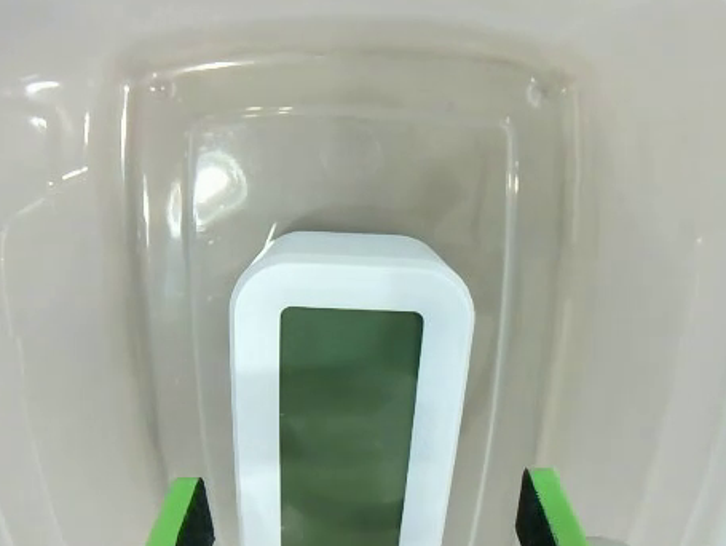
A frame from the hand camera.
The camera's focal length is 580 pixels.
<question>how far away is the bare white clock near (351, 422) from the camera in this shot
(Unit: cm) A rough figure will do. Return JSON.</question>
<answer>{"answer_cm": 17}</answer>
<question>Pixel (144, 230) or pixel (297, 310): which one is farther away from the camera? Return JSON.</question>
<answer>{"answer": "pixel (144, 230)"}</answer>
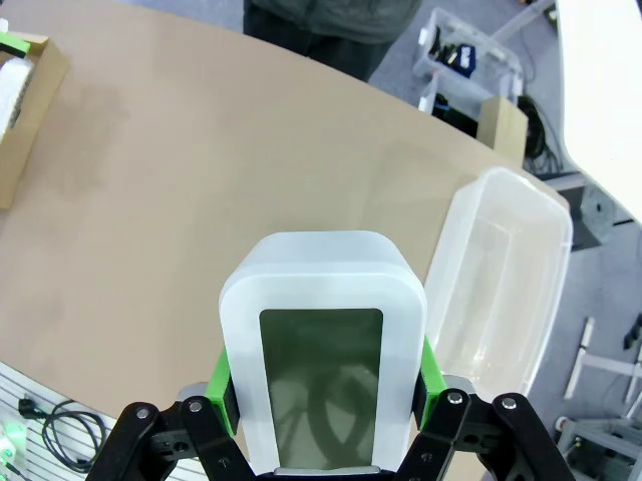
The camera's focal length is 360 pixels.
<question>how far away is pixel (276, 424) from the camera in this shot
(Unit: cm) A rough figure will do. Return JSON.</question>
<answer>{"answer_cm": 12}</answer>
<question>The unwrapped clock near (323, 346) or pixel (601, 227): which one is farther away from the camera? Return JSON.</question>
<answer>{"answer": "pixel (601, 227)"}</answer>
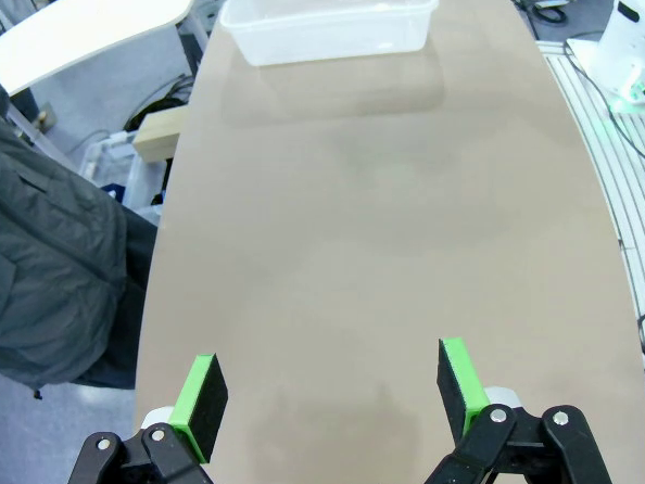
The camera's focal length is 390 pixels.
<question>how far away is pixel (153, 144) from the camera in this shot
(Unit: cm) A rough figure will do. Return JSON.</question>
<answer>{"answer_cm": 154}</answer>
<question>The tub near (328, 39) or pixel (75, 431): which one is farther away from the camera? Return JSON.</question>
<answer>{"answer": "pixel (75, 431)"}</answer>
